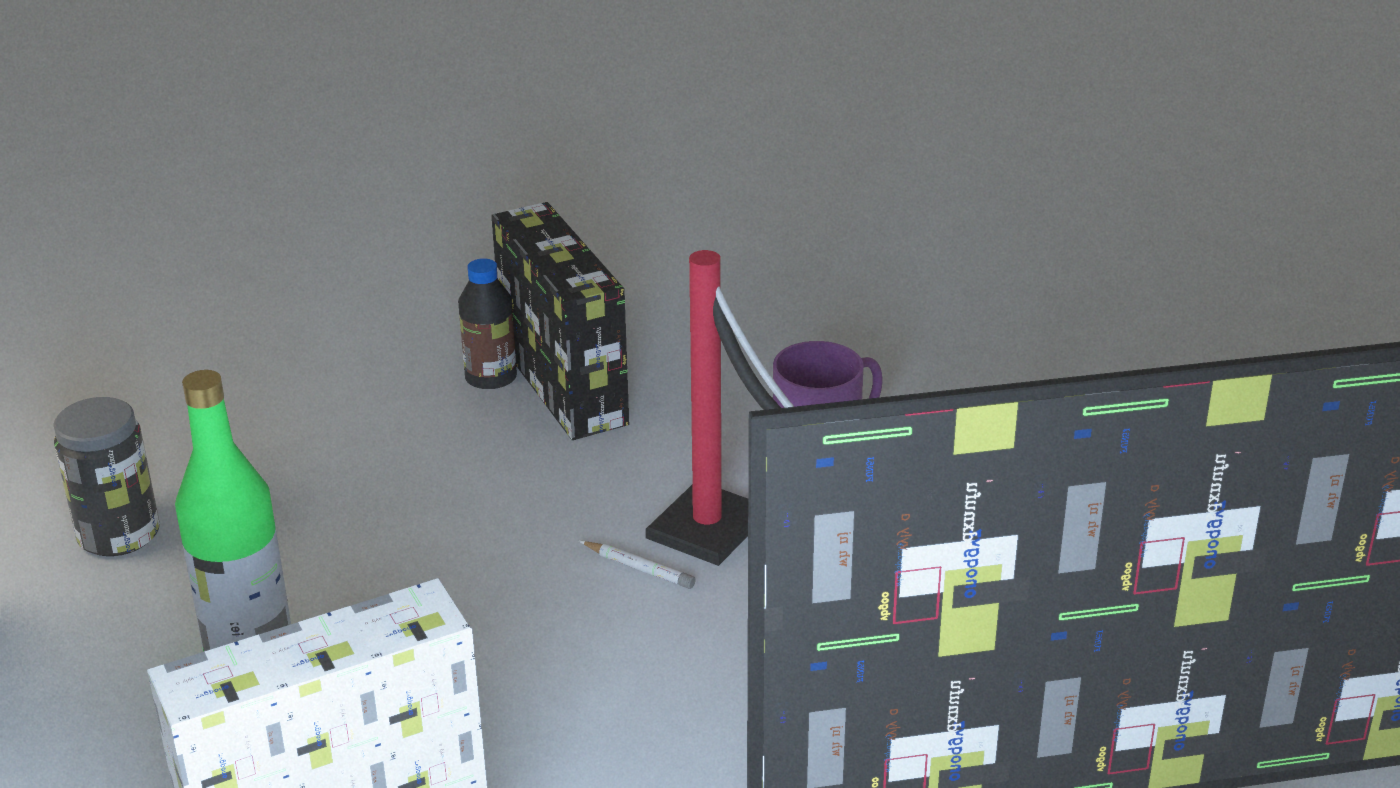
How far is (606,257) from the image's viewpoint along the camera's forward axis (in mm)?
2316

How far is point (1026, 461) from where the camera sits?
120.2cm

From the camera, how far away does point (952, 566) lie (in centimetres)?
123.8

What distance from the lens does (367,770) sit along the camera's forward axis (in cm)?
132.0

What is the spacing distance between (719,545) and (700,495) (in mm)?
50

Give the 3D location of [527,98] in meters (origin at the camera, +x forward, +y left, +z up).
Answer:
(2.680, 0.233, 0.399)

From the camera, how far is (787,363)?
1.96 metres

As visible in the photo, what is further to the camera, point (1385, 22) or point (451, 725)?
point (1385, 22)

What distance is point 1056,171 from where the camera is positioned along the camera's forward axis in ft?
8.16

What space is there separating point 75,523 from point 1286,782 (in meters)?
1.10

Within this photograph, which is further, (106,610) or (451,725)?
(106,610)

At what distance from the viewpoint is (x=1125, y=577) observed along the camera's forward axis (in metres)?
1.27

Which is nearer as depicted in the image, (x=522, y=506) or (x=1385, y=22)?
(x=522, y=506)

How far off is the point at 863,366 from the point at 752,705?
698 millimetres

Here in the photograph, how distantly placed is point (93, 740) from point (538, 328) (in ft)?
2.00

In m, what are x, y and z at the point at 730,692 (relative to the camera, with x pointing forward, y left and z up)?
(1.691, -0.026, -0.254)

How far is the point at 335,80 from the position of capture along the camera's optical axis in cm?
273.4
